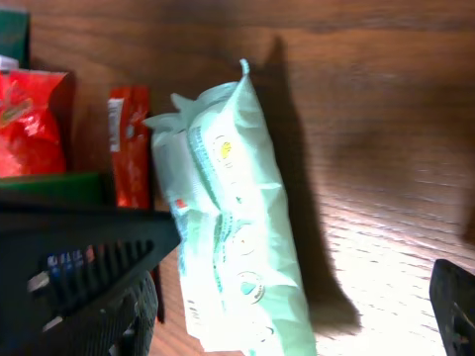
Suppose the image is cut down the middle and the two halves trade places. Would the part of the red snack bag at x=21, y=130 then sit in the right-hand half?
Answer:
yes
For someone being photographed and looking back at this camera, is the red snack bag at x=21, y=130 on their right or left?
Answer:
right
